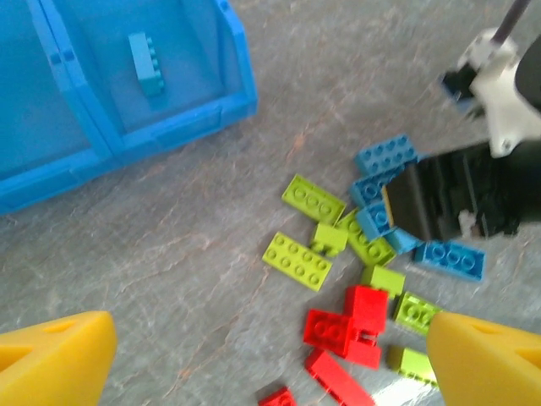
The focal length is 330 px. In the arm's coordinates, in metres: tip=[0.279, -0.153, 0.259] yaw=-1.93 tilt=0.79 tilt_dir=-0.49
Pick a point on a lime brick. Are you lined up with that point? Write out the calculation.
Lime brick: pixel (290, 257)
Where the gripper would land if it went straight down: (242, 321)
Error right in the image ≈ 0.046 m
Error up in the image ≈ 0.060 m
Image right, in the arm's axes = (cos(yaw), sin(yaw)) = (cos(-1.93), sin(-1.93)) = (-0.352, -0.936)
Image up, in the arm's axes = (-sin(yaw), cos(yaw)) = (0.936, -0.352)
Move = error right · image right + error up · image up = 0.046 · (-0.352, -0.936) + 0.060 · (0.936, -0.352) = (0.040, -0.064) m
Goal = tip + move = (0.279, -0.153) + (0.040, -0.064) = (0.319, -0.217) m
Distance to move = √(0.040² + (-0.064)²) = 0.075 m
Lined up (within 0.02 m)? 0.075 ≥ 0.02, so no
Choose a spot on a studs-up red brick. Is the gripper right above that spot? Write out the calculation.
Studs-up red brick: pixel (284, 393)
Where the gripper would land if it went straight down: (242, 321)
Error right in the image ≈ 0.038 m
Error up in the image ≈ -0.062 m
Image right, in the arm's axes = (cos(yaw), sin(yaw)) = (cos(-1.93), sin(-1.93)) = (-0.352, -0.936)
Image up, in the arm's axes = (-sin(yaw), cos(yaw)) = (0.936, -0.352)
Move = error right · image right + error up · image up = 0.038 · (-0.352, -0.936) + (-0.062) · (0.936, -0.352) = (-0.071, -0.014) m
Goal = tip + move = (0.279, -0.153) + (-0.071, -0.014) = (0.208, -0.167) m
Distance to move = √((-0.071)² + (-0.014)²) = 0.072 m
Lined up (within 0.02 m)? 0.072 ≥ 0.02, so no
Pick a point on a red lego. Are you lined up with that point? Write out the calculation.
Red lego: pixel (330, 331)
Where the gripper would land if it went straight down: (242, 321)
Error right in the image ≈ 0.078 m
Error up in the image ≈ -0.009 m
Image right, in the arm's axes = (cos(yaw), sin(yaw)) = (cos(-1.93), sin(-1.93)) = (-0.352, -0.936)
Image up, in the arm's axes = (-sin(yaw), cos(yaw)) = (0.936, -0.352)
Move = error right · image right + error up · image up = 0.078 · (-0.352, -0.936) + (-0.009) · (0.936, -0.352) = (-0.036, -0.070) m
Goal = tip + move = (0.279, -0.153) + (-0.036, -0.070) = (0.243, -0.223) m
Distance to move = √((-0.036)² + (-0.070)²) = 0.079 m
Lined up (within 0.02 m)? 0.079 ≥ 0.02, so no
